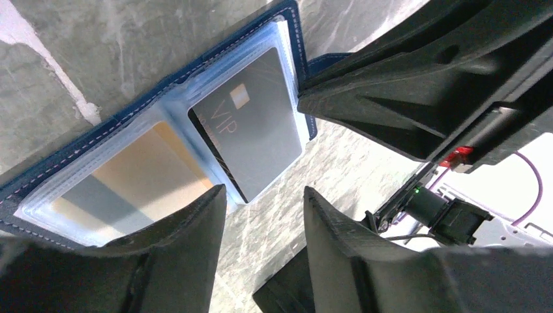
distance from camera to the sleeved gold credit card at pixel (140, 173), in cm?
roughly 12.4 centimetres
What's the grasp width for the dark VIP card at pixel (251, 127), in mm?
roughly 53 millimetres
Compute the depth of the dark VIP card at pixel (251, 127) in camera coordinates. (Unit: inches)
roughly 6.1 inches
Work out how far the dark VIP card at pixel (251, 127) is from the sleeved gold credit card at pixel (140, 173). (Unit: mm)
roughly 60 millimetres
